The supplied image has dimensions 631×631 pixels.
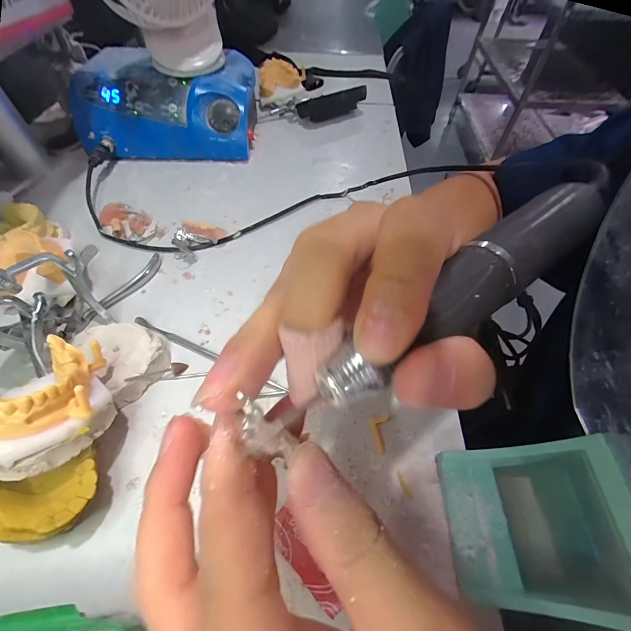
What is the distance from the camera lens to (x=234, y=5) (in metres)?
0.89

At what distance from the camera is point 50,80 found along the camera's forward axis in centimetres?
49.7

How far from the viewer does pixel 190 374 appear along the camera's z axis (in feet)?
0.81

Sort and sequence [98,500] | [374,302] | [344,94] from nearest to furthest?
[374,302] → [98,500] → [344,94]

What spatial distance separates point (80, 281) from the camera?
24.8 cm

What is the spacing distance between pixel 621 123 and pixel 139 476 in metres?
0.43

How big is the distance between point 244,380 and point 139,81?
19.86 inches

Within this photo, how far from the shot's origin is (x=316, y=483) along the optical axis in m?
0.09

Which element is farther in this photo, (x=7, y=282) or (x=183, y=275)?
(x=183, y=275)

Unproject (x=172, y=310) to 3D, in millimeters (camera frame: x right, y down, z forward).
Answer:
(-133, -5, 283)

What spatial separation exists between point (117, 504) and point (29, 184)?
437 millimetres

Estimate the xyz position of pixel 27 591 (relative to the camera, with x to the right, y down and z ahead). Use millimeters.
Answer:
(-161, 155, 171)

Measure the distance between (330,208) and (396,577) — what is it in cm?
35.5

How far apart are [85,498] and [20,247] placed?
0.760ft

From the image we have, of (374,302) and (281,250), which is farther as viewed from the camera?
(281,250)

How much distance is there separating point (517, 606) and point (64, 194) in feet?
1.90

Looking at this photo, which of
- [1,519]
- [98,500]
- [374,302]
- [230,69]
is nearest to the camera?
[374,302]

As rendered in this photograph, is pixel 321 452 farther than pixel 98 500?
No

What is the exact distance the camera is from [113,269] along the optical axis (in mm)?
317

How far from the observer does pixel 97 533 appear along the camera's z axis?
188 millimetres

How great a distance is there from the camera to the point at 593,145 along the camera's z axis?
0.744 feet

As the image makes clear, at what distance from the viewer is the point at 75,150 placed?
445 mm

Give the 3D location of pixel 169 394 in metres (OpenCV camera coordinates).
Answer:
(-0.113, 0.061, 0.237)
